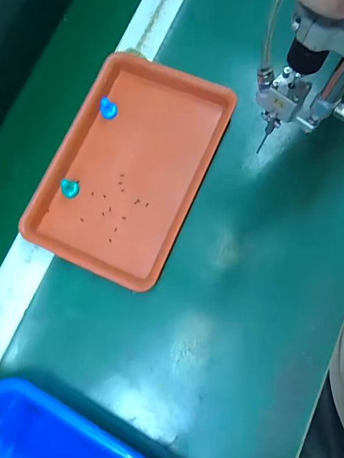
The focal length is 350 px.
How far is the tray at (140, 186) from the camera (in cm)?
39.0
